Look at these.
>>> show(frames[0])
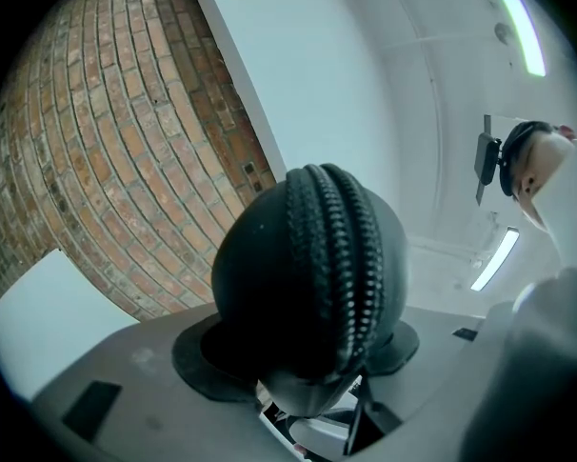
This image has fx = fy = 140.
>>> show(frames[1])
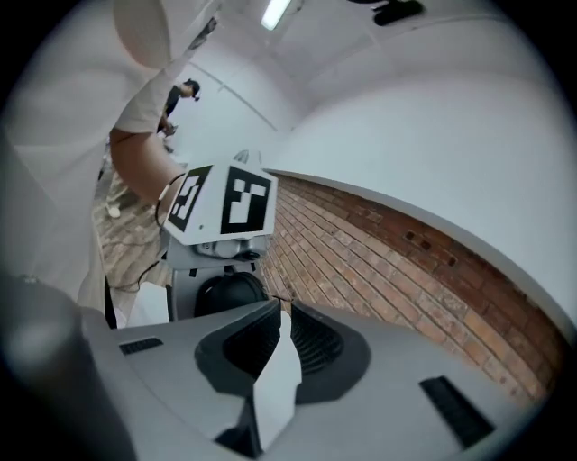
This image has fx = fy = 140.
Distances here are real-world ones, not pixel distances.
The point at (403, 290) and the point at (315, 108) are 3211 millimetres apart.
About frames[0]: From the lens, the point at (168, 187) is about 347 millimetres away.
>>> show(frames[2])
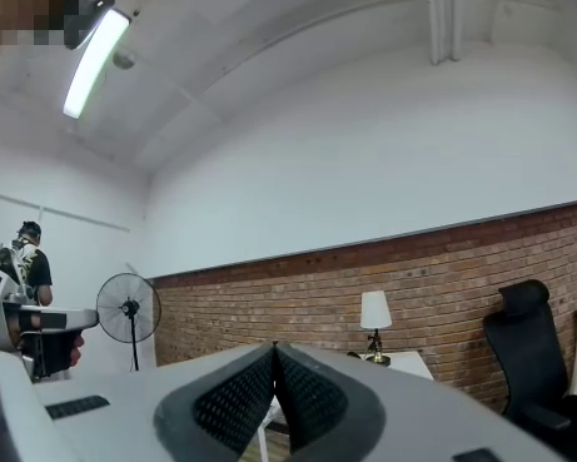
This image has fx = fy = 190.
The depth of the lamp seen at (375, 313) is 828 millimetres.
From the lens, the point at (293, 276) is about 1359 millimetres away.
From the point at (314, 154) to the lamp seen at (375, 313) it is 1138 millimetres.
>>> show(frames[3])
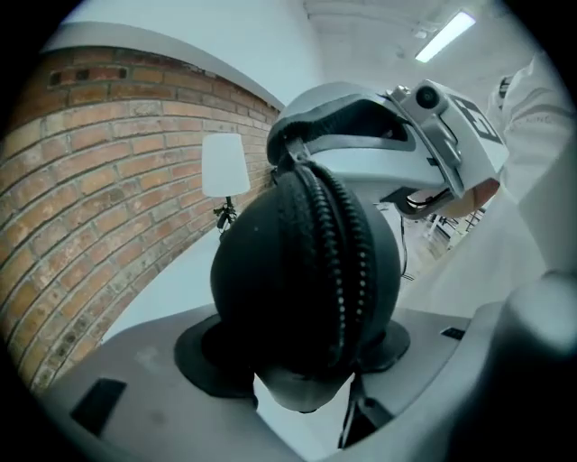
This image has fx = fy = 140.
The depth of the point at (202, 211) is 560 millimetres.
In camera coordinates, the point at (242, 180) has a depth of 401 millimetres.
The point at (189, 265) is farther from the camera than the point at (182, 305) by 115 millimetres.
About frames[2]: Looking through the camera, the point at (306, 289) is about 1288 millimetres away.
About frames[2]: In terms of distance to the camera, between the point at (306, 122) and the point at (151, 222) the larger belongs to the point at (151, 222).
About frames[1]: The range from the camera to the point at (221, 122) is 1750 millimetres.
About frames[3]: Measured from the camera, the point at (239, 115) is 601 millimetres away.
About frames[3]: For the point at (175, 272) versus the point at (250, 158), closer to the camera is the point at (175, 272).
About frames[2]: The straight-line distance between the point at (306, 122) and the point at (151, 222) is 2413 millimetres.
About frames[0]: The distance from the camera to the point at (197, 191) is 406 millimetres.
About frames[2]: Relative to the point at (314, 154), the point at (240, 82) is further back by 265 millimetres.
